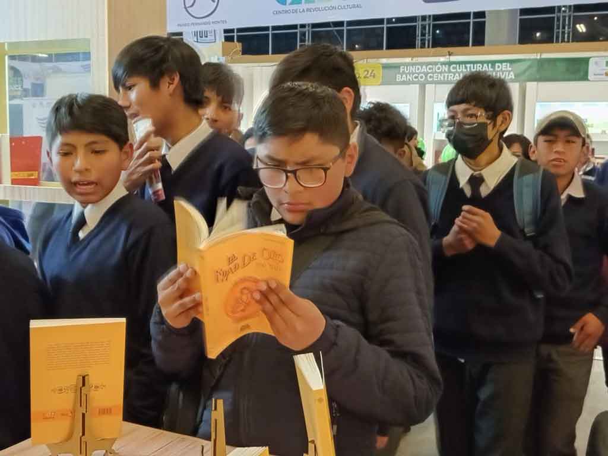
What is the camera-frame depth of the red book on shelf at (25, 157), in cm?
232.8
